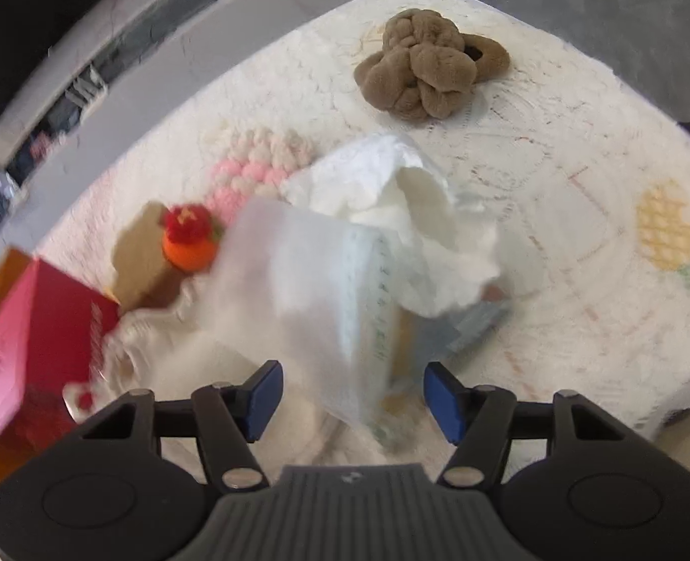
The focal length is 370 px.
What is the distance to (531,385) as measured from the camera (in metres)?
0.162

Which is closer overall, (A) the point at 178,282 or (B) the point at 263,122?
(A) the point at 178,282

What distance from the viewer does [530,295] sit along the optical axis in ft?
0.597

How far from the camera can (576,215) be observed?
188mm

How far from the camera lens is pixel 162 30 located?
1369 mm

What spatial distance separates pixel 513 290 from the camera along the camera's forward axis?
0.187 metres

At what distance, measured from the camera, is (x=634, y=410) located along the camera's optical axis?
0.135 m

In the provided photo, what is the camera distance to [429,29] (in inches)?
9.44

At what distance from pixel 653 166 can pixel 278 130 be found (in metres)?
0.319

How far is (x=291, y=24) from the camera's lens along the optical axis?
1.376m

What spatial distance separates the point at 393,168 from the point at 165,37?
5.973 feet

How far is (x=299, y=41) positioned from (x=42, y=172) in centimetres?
180.4

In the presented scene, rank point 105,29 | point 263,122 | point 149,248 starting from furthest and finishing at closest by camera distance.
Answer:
1. point 105,29
2. point 263,122
3. point 149,248

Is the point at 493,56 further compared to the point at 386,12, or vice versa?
the point at 386,12

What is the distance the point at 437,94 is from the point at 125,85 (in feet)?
5.499

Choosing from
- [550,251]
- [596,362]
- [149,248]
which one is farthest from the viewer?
[149,248]

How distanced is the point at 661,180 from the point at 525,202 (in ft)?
0.327

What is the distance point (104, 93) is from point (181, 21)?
1.648ft

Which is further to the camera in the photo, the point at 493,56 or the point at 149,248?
the point at 149,248

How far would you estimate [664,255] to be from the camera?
0.509 feet

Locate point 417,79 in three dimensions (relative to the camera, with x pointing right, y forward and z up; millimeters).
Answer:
(51, 240, 144)

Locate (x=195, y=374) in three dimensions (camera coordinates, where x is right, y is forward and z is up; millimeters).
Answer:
(-79, 186, -50)

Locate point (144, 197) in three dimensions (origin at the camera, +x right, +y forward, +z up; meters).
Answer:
(-0.245, 0.407, 0.101)
